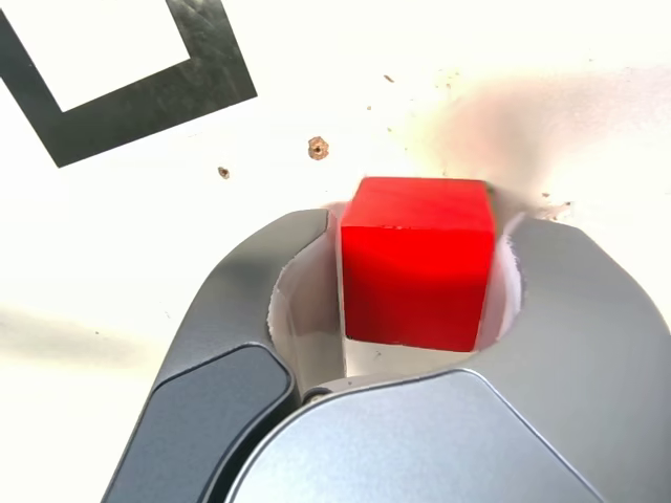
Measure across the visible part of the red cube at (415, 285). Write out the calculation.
Real span: about 5.4 cm
Edge pixels: (414, 346), (419, 178)
Span in the image = sqrt((419 - 414)^2 + (346 - 178)^2) = 168 px
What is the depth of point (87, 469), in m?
0.30
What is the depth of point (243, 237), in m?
0.17
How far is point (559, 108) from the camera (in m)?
0.12
